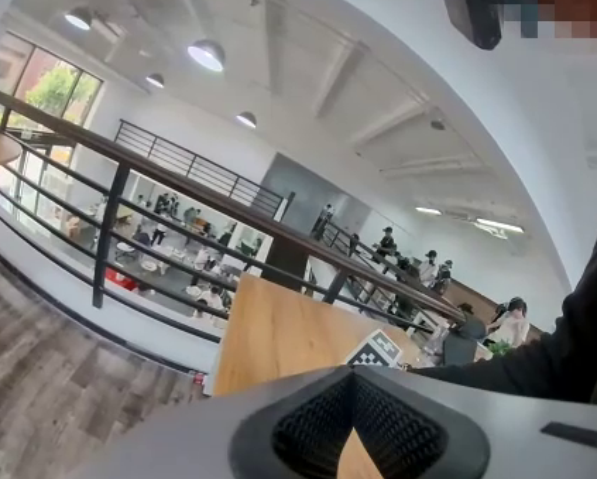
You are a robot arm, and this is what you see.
Which is nearer to us in this shot, point <321, 356> or point <219, 88>?

Point <321, 356>.

How far away does point <205, 122> sit from the point where this was shot? Roughly is fine.

About 4.2 metres.

Tell me how far into the scene point <264, 154> sits, measured from the camera. Roughly is fine.

About 4.5 metres.

Give the depth of point <216, 173> relative to the camera. Roughly is fine.

About 4.4 metres.

Distance of point <281, 308> from the lens? Roughly is fine.

About 0.8 metres.

How much distance separates the camera from point <195, 339>? Roughly is fine.

About 1.2 metres.

Now find how far point <195, 339> is from point <264, 154>. Roughly is fine.

About 4.0 metres.

